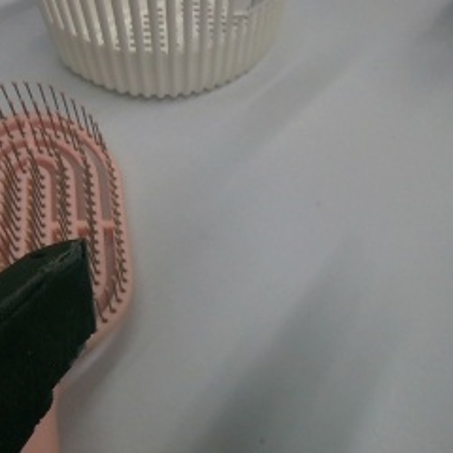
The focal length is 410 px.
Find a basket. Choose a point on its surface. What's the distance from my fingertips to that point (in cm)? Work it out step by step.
Where the fingertips would meet: pixel (289, 254), depth ≈ 11.4 cm
Basket: pixel (157, 36), depth ≈ 19.4 cm
Forward = object depth - fingertip depth = 19.4 - 11.4 = 8.0 cm
Right of the fingertips ≈ -5.6 cm
Down from the fingertips ≈ -9.8 cm
Total distance = √(forward² + right² + down²) = √(8.0² + (-5.6)² + (-9.8)²) = 13.8 cm
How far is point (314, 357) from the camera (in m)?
0.163
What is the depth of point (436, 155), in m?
0.237
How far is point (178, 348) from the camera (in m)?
0.159
